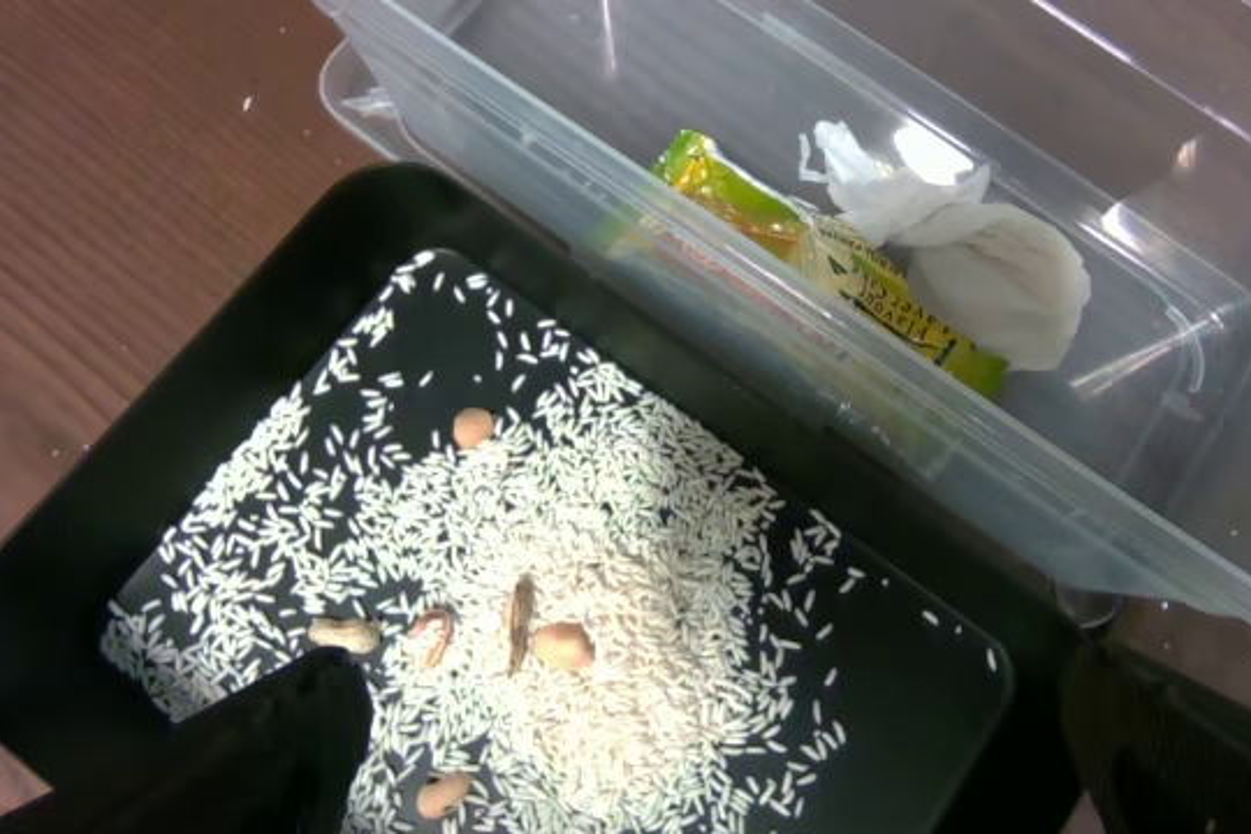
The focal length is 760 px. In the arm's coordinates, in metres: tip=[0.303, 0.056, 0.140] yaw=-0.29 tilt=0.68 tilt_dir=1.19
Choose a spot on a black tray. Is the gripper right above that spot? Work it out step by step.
Black tray: pixel (47, 698)
Spot straight below the gripper: (669, 627)
Offset right in the image ≈ -0.174 m
Offset up in the image ≈ -0.019 m
Image right, in the arm's axes = (cos(yaw), sin(yaw)) = (cos(-0.29), sin(-0.29)) = (0.958, -0.286)
Image up, in the arm's axes = (-sin(yaw), cos(yaw)) = (0.286, 0.958)
Move = offset right × image right + offset up × image up = -0.174 × (0.958, -0.286) + (-0.019) × (0.286, 0.958) = (-0.172, 0.032) m
Goal = tip + move = (0.303, 0.056) + (-0.172, 0.032) = (0.131, 0.088) m
Length of the move = √((-0.172)² + 0.032²) = 0.175 m
Lined up (within 0.02 m)? 0.175 ≥ 0.02, so no
